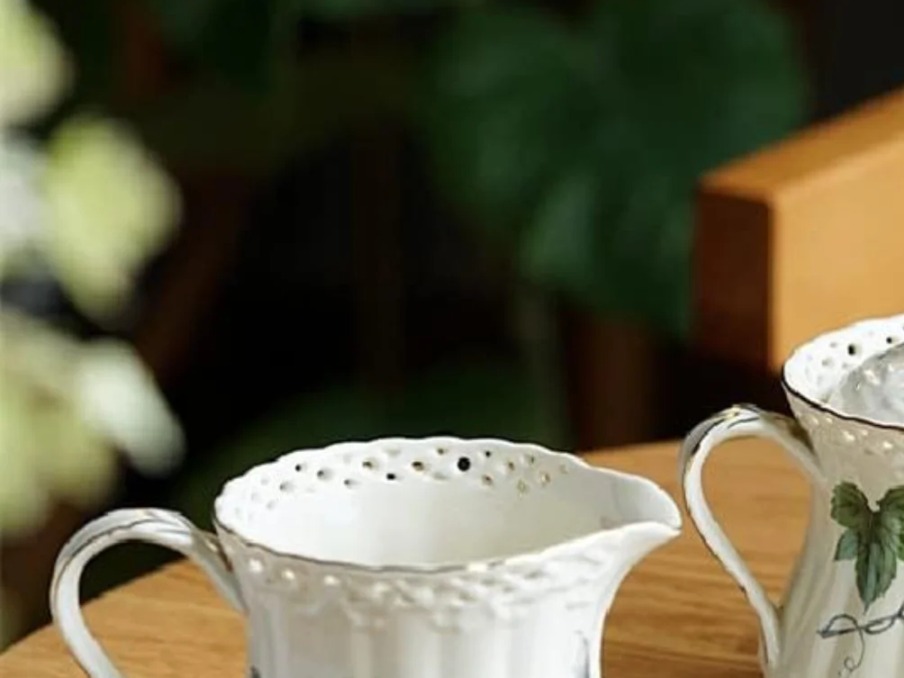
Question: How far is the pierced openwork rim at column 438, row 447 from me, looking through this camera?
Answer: Close to 81.5 cm.

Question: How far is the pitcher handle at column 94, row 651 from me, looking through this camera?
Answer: Close to 78.7 cm.

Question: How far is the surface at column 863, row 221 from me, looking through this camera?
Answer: Close to 115.0 cm.

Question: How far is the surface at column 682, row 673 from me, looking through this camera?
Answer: Close to 90.6 cm.

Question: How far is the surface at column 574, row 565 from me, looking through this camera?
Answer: Close to 74.3 cm.

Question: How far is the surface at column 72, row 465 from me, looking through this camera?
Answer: Close to 50.9 cm.

